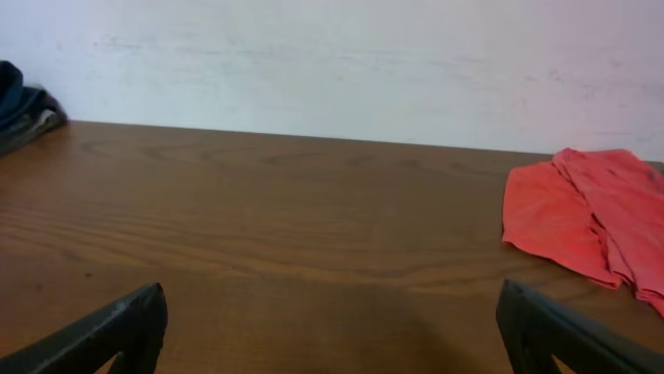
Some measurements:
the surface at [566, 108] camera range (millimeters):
557
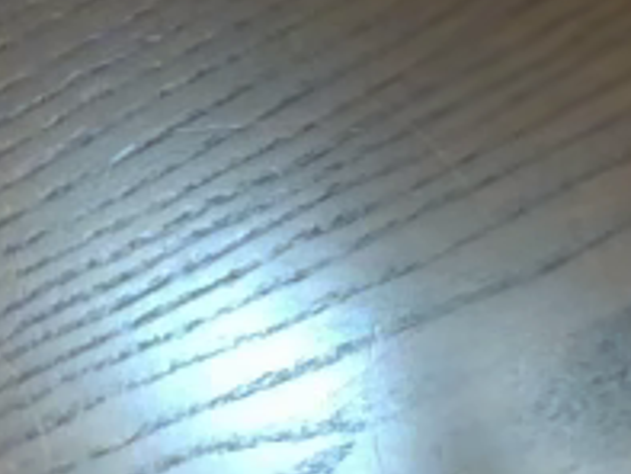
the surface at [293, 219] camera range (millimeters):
203
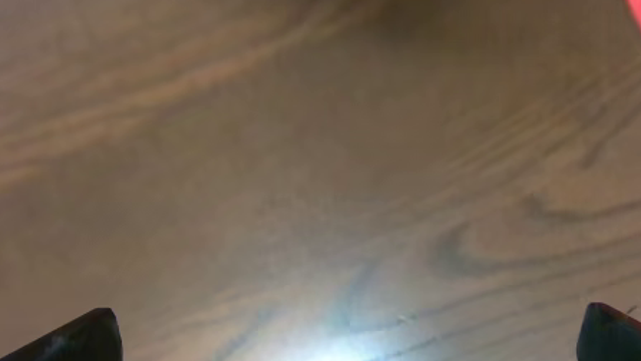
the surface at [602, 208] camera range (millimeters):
336
